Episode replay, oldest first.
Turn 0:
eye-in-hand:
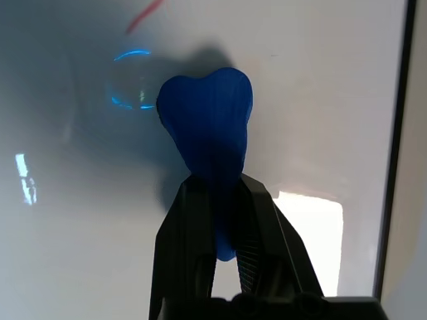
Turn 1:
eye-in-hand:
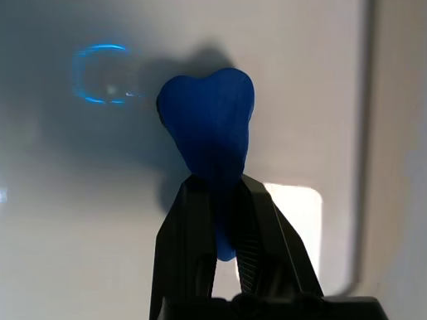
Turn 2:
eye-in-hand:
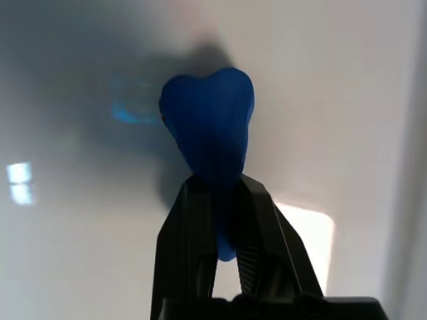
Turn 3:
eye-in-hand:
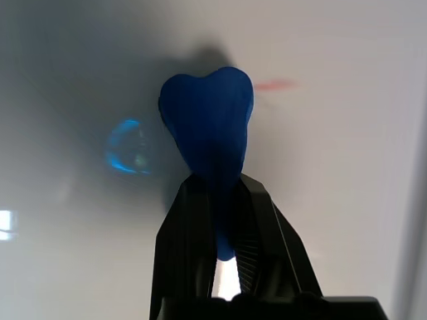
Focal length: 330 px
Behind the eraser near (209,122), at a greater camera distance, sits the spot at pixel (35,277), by 3 cm.
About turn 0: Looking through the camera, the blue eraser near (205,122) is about 13 cm away.
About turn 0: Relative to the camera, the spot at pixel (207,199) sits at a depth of 11 cm.
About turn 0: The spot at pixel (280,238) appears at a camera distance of 10 cm.
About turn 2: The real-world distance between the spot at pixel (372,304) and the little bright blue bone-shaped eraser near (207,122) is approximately 8 cm.
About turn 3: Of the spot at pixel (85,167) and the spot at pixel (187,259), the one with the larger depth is the spot at pixel (85,167).
